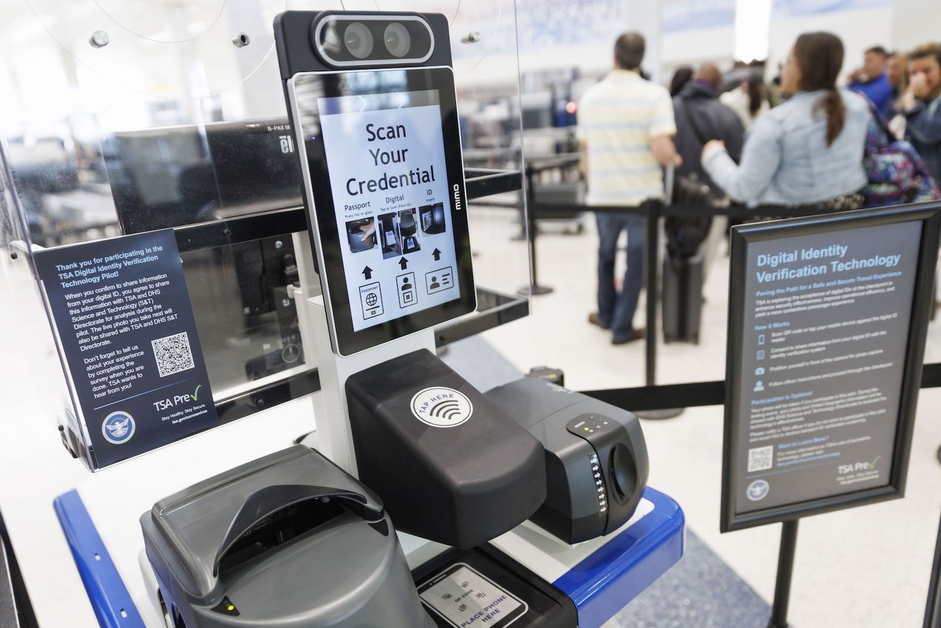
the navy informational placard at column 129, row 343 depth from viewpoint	114 centimetres
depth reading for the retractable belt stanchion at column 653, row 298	349 centimetres
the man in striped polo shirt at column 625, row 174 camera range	428 centimetres
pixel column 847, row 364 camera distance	160 centimetres
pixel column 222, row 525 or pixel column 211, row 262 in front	pixel column 222, row 525
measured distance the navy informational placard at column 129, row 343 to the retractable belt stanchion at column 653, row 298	264 centimetres
